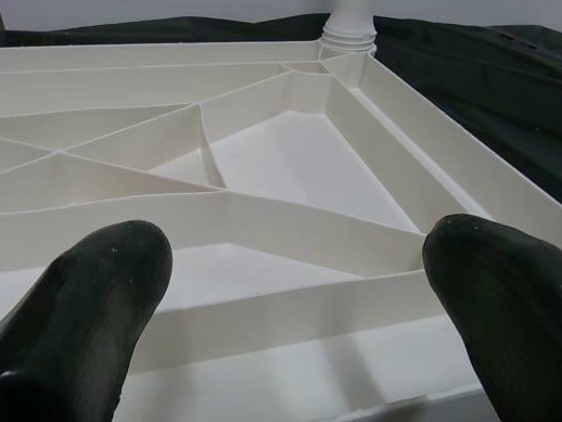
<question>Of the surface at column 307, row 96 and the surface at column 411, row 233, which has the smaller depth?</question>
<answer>the surface at column 411, row 233</answer>
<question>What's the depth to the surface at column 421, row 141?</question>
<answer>29.5 centimetres</answer>
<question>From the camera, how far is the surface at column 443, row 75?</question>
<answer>45.0 centimetres</answer>
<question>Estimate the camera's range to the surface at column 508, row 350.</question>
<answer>7.4 centimetres</answer>
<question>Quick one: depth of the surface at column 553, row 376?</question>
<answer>6.4 centimetres</answer>
